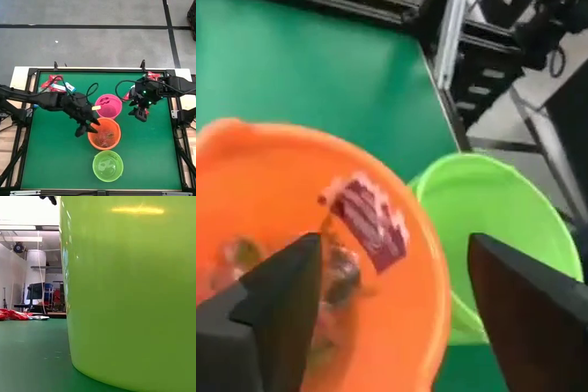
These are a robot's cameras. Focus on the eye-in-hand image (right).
Could you estimate how far the red-wrapped candy at (370, 220) is from the fingertips of the gripper in centimeters? Roughly is fine. Answer in JSON.
=> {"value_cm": 15}
